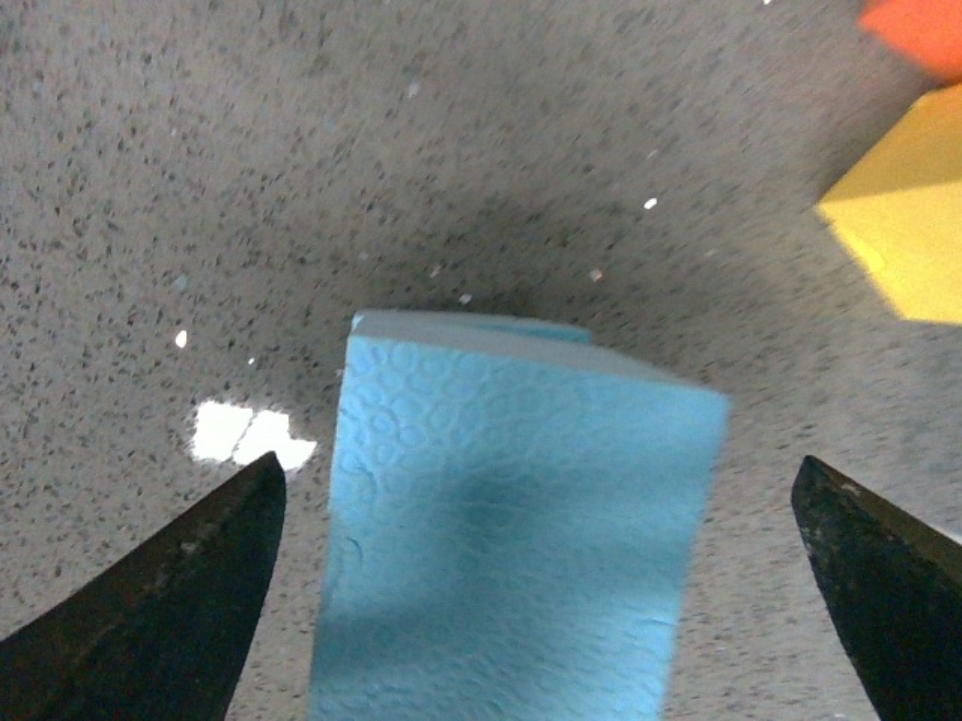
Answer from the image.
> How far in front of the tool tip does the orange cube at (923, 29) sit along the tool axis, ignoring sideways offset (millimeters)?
164
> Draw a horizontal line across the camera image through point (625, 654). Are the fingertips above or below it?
above
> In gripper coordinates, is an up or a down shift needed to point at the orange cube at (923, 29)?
up
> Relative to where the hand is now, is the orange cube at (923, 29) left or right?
right
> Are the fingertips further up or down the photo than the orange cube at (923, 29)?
down
